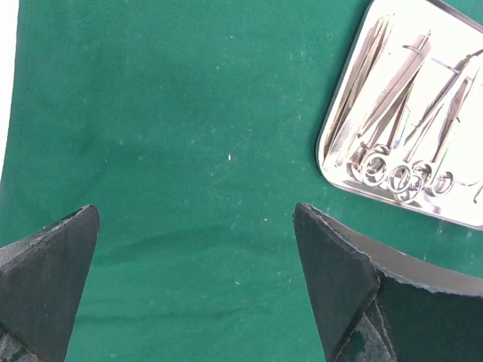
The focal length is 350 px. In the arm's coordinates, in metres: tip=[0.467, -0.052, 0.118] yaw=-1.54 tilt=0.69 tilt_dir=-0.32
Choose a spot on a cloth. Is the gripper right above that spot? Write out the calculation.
Cloth: at (181, 59)
Spot straight below the gripper: (162, 159)
Offset right in the image: about 0.013 m
Offset up in the image: about 0.069 m
Image right, in the arm's axes = (cos(yaw), sin(yaw)) = (cos(-1.54), sin(-1.54)) = (0.031, -1.000)
Image up, in the arm's axes = (-sin(yaw), cos(yaw)) = (1.000, 0.031)
Move = offset right * image right + offset up * image up = 0.013 * (0.031, -1.000) + 0.069 * (1.000, 0.031) = (0.069, -0.011) m
Target = tip + move = (0.467, -0.052) + (0.069, -0.011) = (0.536, -0.063) m
Distance to move = sqrt(0.069^2 + (-0.011)^2) = 0.070 m
Lined up (within 0.02 m)? 0.070 >= 0.02, so no
